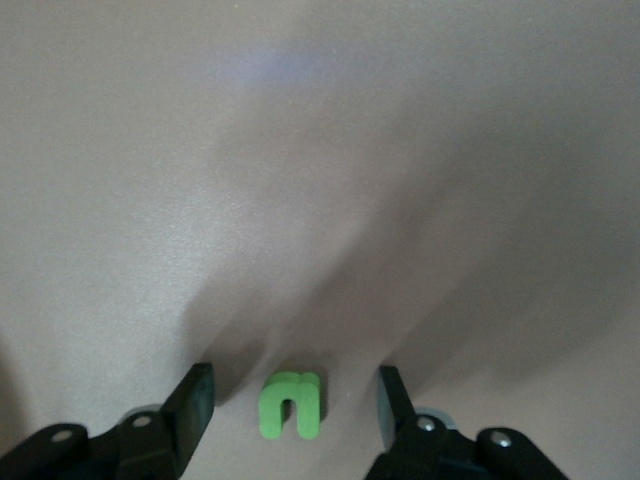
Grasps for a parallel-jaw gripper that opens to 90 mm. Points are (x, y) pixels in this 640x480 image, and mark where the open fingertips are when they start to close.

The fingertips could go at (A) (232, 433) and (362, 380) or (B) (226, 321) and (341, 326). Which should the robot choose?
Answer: A

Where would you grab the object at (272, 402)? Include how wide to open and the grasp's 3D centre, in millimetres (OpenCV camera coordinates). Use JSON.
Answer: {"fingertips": [[235, 395], [347, 399]], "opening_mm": 44, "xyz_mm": [-12, 62, 153]}

